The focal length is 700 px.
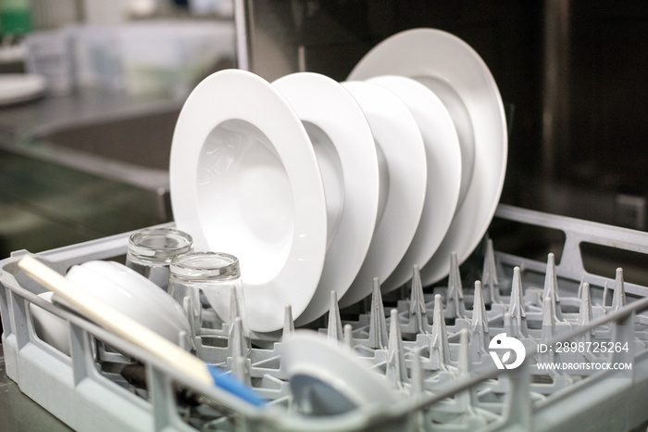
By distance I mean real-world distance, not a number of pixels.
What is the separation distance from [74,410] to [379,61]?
2.07ft

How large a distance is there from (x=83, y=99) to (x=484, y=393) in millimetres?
2676

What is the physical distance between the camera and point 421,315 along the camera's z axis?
2.56 feet

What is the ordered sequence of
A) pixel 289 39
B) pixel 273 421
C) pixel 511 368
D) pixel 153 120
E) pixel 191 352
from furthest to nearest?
pixel 153 120 > pixel 289 39 > pixel 191 352 > pixel 511 368 > pixel 273 421

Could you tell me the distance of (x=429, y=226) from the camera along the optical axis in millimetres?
878

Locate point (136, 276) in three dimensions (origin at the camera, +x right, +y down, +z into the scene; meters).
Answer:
(-0.18, 0.06, 0.68)

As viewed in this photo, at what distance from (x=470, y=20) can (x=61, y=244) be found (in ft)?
4.18

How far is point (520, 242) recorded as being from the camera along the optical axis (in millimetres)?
1282

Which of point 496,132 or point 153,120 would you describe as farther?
point 153,120

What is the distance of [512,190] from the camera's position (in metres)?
1.52

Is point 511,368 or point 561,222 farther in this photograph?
point 561,222

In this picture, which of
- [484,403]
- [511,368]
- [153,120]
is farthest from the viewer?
[153,120]

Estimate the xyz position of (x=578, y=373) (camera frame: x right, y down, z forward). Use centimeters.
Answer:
(24, 15, 65)

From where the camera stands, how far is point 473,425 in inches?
21.9

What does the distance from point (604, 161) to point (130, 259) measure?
1.12 metres

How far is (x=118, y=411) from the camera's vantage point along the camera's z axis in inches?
22.6

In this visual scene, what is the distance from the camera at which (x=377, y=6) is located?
3.81ft

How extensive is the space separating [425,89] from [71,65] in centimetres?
249

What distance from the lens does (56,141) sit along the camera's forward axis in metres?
2.38

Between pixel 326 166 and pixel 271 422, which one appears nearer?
pixel 271 422

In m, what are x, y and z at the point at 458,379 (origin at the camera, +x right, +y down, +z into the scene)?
(0.12, 0.14, 0.60)

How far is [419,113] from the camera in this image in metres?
0.90

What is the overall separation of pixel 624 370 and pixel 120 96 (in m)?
2.72
